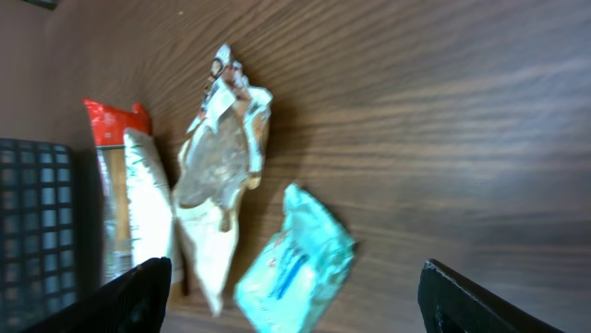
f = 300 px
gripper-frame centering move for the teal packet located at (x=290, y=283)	0.002 m to the left, 0.098 m down
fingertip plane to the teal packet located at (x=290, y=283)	0.091 m
